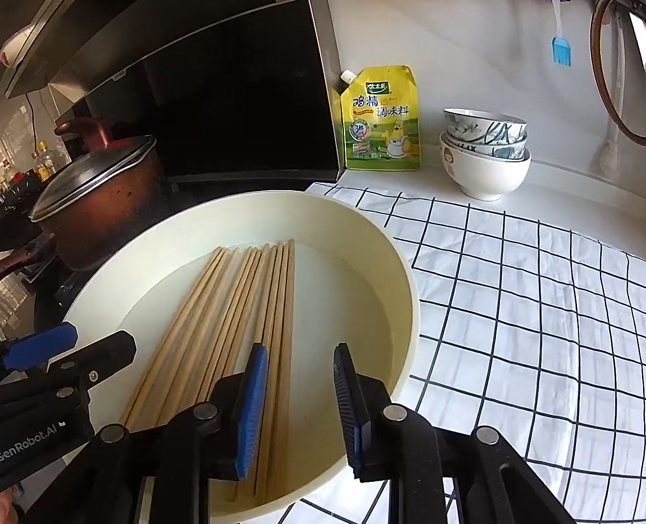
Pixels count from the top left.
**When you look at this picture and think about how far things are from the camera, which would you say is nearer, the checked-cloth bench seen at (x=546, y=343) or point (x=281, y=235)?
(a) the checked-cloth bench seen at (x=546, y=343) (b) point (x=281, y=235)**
a

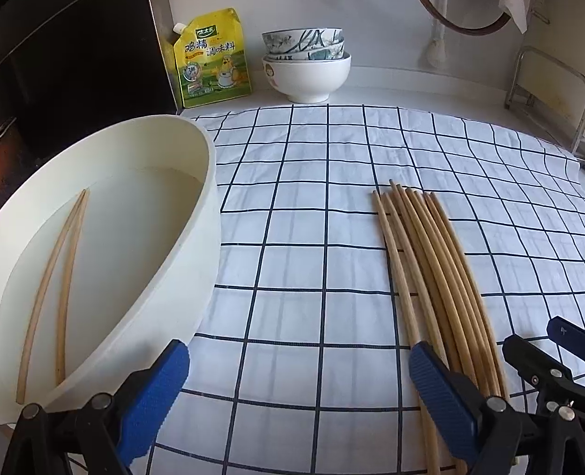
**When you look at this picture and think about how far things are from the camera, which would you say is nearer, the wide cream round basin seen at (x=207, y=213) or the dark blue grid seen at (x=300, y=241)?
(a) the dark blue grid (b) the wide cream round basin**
b

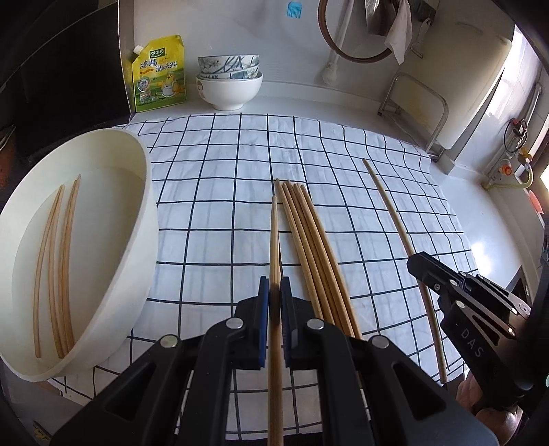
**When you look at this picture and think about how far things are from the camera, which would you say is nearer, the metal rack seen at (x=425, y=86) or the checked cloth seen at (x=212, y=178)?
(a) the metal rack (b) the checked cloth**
b

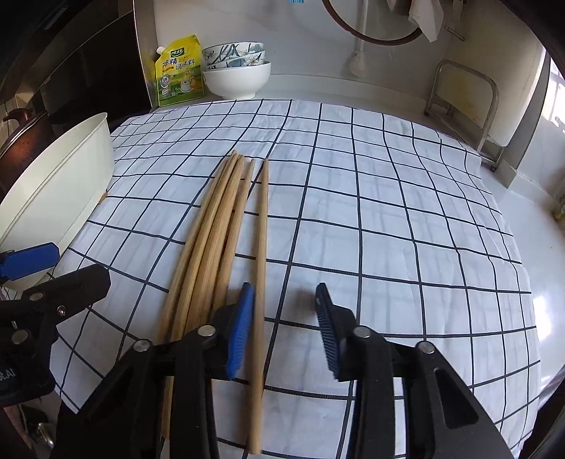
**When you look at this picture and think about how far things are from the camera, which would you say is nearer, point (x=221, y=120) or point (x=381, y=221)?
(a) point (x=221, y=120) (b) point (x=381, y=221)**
b

